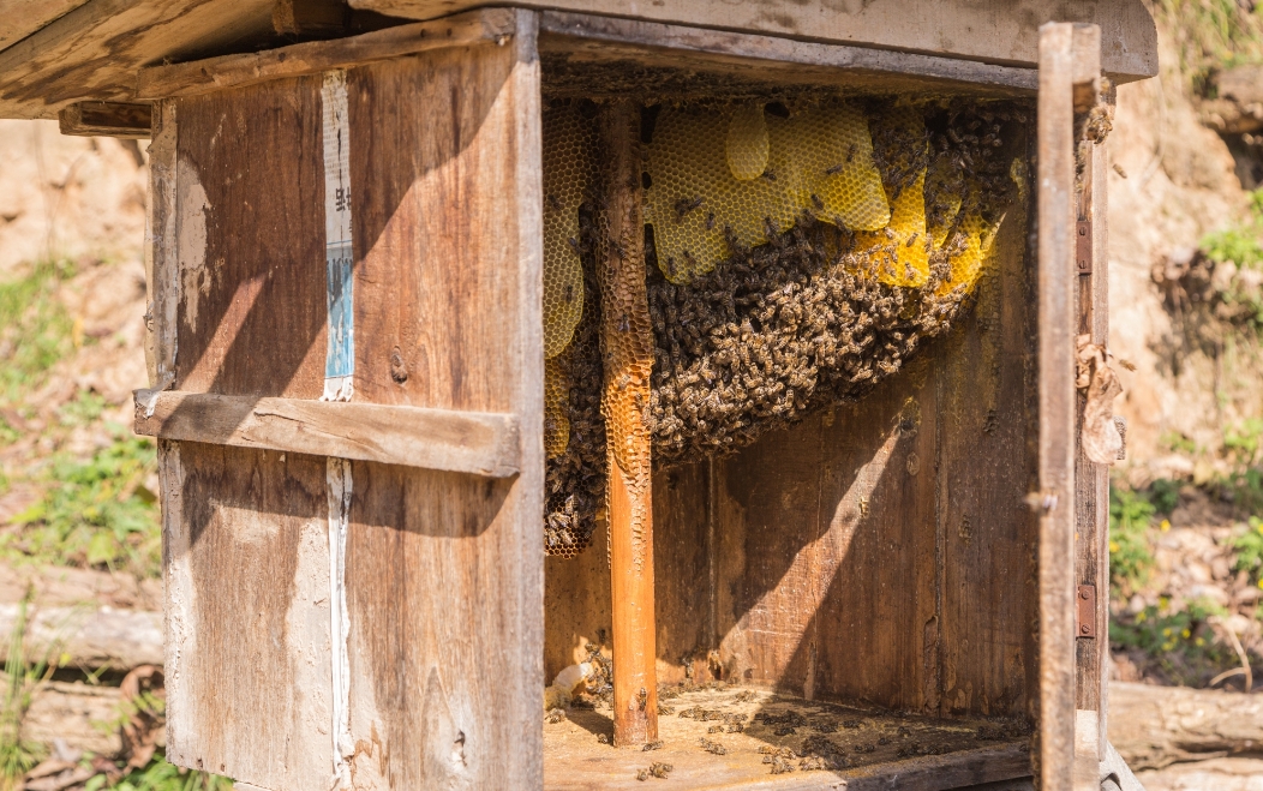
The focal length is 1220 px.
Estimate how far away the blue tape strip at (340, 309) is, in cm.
309.6
